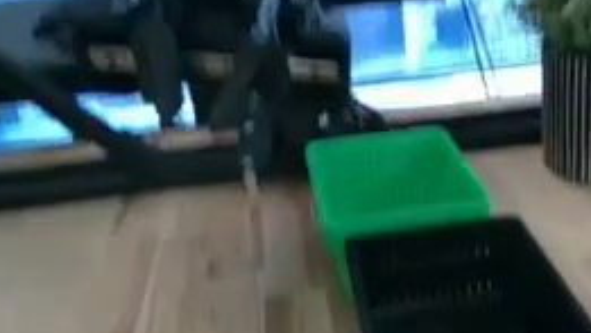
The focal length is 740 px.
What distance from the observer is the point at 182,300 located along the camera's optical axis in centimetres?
54.7

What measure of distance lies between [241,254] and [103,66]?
17.0 cm

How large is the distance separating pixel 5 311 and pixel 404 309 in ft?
0.969

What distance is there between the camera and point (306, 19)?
0.536 metres

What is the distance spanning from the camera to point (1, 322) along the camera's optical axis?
21.93 inches

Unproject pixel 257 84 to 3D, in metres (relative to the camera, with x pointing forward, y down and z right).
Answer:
(0.526, -0.055, -0.023)

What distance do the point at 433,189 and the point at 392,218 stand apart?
0.503 ft

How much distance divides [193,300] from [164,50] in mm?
174

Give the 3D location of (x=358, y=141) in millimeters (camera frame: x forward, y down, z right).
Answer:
(624, -20, 55)

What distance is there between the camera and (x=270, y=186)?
719 mm

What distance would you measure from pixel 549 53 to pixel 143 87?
1.109ft

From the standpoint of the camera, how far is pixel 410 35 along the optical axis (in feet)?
11.090

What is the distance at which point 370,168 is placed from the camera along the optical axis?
0.630m

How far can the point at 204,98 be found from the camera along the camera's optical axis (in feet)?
1.768

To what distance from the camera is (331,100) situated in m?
0.566

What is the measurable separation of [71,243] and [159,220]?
0.074 m

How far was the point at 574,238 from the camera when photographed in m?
0.552

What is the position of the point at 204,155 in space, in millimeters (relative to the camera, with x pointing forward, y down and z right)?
(753, -9, -84)
